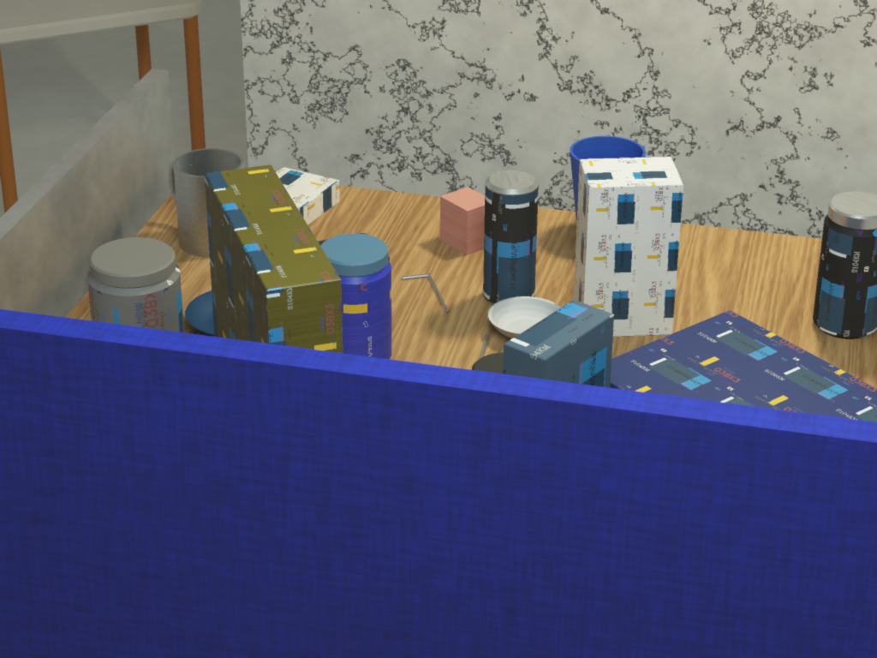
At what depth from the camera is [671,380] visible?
166.7cm

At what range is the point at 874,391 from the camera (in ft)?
5.422

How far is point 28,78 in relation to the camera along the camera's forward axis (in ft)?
14.722

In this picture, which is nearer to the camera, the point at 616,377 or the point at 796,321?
the point at 616,377

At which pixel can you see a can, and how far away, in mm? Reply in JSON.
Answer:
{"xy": [510, 236], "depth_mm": 1881}

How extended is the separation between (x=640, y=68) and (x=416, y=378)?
130.9 cm

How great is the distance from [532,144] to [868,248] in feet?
2.039

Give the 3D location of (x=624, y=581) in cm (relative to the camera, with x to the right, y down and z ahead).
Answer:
(10.3, 14.0, 105.0)

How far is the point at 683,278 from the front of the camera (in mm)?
1985

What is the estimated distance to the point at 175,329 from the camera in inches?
71.51

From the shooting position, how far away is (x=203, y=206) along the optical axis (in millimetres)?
1993

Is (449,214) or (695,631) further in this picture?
(449,214)

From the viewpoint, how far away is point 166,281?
1.788 m

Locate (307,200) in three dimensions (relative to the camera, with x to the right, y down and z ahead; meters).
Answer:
(-0.143, -0.141, 2.081)

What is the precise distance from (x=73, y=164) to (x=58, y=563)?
0.875 m

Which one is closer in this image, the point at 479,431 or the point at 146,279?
the point at 479,431

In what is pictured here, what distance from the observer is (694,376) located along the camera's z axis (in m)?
1.674

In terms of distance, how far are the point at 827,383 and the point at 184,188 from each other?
0.718 meters

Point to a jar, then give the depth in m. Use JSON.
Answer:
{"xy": [136, 284], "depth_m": 1.769}
